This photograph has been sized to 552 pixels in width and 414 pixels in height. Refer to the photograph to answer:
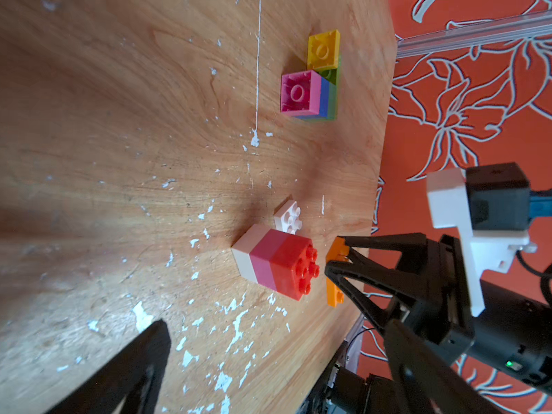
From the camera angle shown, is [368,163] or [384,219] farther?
[384,219]

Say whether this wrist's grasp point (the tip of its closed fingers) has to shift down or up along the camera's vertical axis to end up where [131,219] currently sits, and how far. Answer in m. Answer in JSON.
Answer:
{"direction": "up", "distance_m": 0.042}

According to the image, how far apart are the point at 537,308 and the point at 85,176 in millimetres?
293

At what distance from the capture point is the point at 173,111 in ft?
0.432

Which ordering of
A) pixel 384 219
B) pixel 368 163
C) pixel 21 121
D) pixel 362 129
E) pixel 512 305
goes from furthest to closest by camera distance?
pixel 384 219 > pixel 368 163 > pixel 362 129 > pixel 512 305 > pixel 21 121

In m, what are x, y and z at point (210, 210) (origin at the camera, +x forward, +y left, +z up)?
(0.165, 0.047, -0.002)

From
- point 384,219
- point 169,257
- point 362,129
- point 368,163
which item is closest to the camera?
point 169,257

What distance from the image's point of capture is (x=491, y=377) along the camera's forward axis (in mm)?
578

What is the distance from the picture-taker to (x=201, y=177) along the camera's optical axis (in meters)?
0.154

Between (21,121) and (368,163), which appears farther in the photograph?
(368,163)

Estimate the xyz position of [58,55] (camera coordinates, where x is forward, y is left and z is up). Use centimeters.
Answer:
(8.9, 8.6, 5.6)

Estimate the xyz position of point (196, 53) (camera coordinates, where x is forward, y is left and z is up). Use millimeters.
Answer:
(138, 48, 87)

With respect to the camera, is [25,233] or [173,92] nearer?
[25,233]

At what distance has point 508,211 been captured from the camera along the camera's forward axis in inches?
5.27

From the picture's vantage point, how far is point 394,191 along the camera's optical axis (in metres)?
0.701

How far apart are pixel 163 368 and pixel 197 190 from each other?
3.64 inches

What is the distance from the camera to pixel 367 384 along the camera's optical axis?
18.11 inches

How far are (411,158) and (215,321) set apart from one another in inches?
27.41

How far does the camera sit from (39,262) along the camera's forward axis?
0.311 ft

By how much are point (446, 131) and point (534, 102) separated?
0.172 meters

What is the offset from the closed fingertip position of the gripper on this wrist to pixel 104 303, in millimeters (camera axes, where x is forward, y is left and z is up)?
(20, 86, 3)

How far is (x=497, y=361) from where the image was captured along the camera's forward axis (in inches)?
6.80

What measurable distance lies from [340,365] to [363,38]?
58.7cm

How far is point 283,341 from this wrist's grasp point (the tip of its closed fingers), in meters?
0.221

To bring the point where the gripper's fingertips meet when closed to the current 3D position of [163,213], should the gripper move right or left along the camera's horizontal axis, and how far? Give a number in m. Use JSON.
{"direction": "left", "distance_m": 0.066}

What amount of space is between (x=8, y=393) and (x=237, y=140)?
16.3 cm

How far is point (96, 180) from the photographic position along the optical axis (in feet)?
0.348
